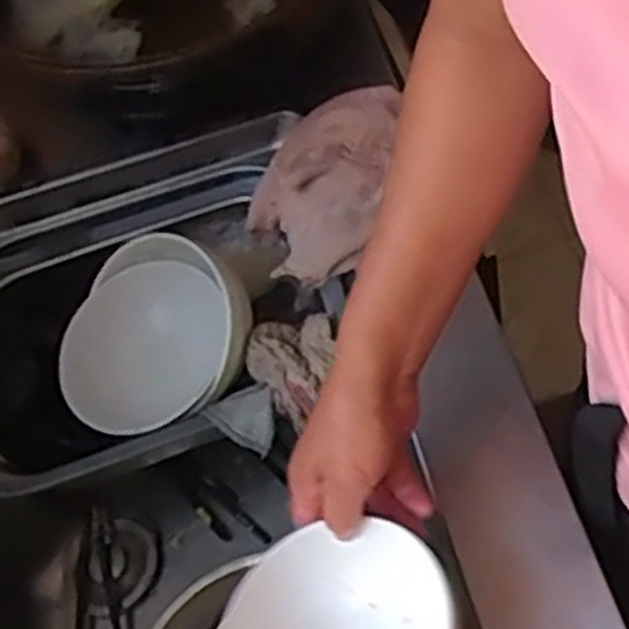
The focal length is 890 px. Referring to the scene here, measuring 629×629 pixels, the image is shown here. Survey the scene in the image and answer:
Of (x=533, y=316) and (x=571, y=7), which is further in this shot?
(x=533, y=316)

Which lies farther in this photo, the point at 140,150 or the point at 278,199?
the point at 140,150

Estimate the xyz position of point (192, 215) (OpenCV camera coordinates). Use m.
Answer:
(-0.109, -0.092, 0.838)

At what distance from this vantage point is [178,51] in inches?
29.28

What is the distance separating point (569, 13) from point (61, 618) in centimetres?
78.6

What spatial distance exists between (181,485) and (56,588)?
139 mm

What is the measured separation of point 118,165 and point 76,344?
0.571ft

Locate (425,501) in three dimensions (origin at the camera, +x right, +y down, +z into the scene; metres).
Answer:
(0.070, 0.117, 0.557)

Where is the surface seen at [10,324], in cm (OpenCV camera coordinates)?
(-25.6, 0.7, 81.6)

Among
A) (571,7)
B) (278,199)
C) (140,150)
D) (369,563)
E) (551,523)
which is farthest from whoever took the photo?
(140,150)

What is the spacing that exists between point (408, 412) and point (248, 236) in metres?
0.352

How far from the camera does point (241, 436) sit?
0.712m

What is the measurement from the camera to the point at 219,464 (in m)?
0.931

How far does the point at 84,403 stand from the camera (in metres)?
0.798

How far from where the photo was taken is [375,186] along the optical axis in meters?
0.731

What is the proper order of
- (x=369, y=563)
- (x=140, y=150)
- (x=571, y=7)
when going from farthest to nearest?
(x=140, y=150) > (x=369, y=563) > (x=571, y=7)

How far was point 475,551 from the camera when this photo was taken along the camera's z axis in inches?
25.94

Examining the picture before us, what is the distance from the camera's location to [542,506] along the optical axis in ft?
2.147

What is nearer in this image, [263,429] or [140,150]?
[263,429]

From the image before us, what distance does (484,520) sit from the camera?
0.664 metres

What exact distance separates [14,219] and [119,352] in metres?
0.173

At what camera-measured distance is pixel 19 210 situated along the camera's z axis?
86.2cm

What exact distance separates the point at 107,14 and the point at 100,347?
302mm
